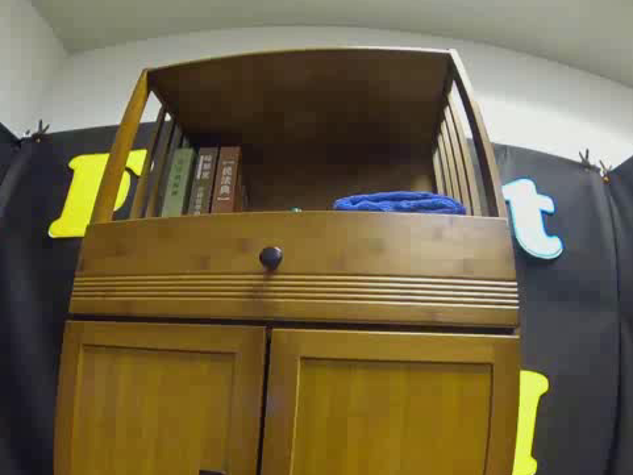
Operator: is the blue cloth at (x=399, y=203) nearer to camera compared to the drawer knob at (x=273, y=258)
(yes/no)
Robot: no
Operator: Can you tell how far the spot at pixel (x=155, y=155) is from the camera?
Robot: about 85.2 centimeters
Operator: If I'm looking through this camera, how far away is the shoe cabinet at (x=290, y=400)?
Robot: about 40.7 centimeters
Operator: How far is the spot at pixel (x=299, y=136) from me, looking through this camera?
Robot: about 96.2 centimeters
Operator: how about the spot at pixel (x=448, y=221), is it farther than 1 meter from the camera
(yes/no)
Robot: no
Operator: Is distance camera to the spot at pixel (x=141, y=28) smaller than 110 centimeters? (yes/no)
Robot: no
